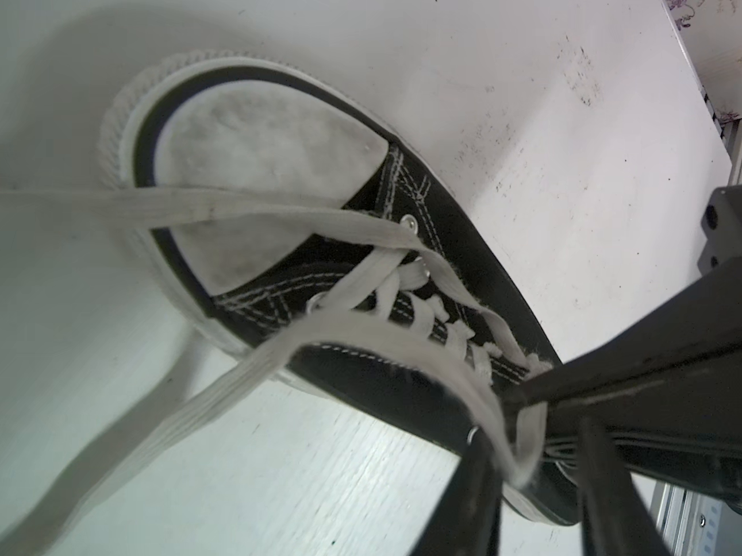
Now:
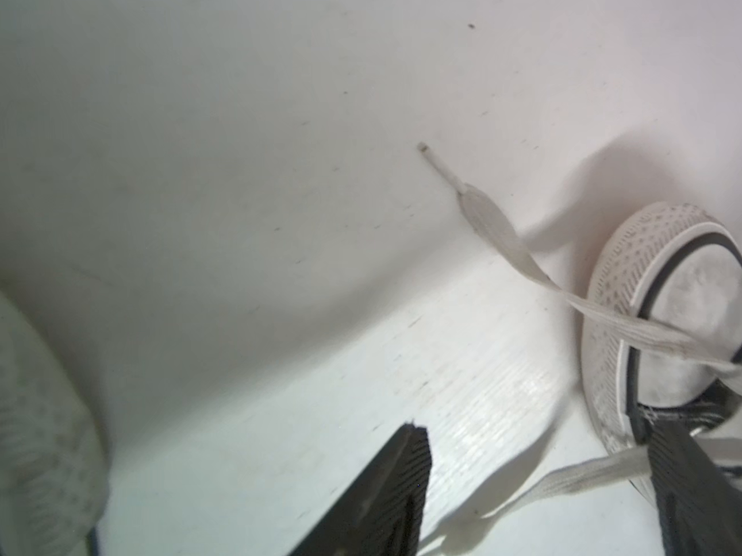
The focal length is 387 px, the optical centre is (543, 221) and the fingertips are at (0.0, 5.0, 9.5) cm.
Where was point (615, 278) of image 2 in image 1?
[100, 154]
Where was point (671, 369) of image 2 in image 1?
[223, 238]
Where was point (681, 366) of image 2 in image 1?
[235, 230]
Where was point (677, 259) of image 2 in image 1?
[173, 102]
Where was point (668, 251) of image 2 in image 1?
[156, 96]
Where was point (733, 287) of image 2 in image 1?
[313, 129]
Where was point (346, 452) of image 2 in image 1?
out of view
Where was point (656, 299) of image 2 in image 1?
[154, 159]
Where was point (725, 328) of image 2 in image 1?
[312, 176]
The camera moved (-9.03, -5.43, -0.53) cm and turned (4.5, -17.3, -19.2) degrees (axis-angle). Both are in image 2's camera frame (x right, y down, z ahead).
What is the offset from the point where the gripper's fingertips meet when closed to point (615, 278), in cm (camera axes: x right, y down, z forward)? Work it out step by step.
Match in image 1: (100, 154)
Lens distortion: small
Corrected for the turn = (100, 154) rotated by (-4.5, 17.3, 19.2) degrees = (337, 104)
Parallax in x = 337 - 615 = -278 px
Pixels from centre = 337 - 543 = -206 px
Depth = (focal length · move right - pixels from centre · move ahead) / parallax = (387 · (-9.03) - (-206) · (-0.53)) / (-278) = (-3494.61 - 109.18) / (-278) = -3603.79 / (-278) = 13.0 cm
Right of the camera = (x - centre x) · depth / focal length = (615 - 543) · 13.0 / 387 = 2.4 cm
Down from the camera = (y - centre y) · depth / focal length = (278 - 221) · 13.0 / 387 = 1.9 cm
From the fingertips = (right, down, depth) - fingertips = (2.4, 1.9, 13.0) - (0.0, 5.0, 9.5) = (2.4, -3.1, 3.5) cm
Between the fingers? no
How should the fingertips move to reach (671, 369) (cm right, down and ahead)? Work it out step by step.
Match in image 1: (223, 238)
Lens distortion: small
Corrected for the turn = (223, 238) rotated by (-4.5, 17.3, 19.2) degrees = (388, 192)
Parallax in x = 388 - 671 = -283 px
Pixels from centre = 388 - 543 = -155 px
Depth = (focal length · move right - pixels from centre · move ahead) / parallax = (387 · (-9.03) - (-155) · (-0.53)) / (-283) = (-3494.61 - 82.15) / (-283) = -3576.76 / (-283) = 12.6 cm
Right of the camera ≈ 4.2 cm
Down from the camera ≈ 4.5 cm
From the fingertips = (right, down, depth) - fingertips = (4.2, 4.5, 12.6) - (0.0, 5.0, 9.5) = (4.2, -0.5, 3.1) cm
Between the fingers? no
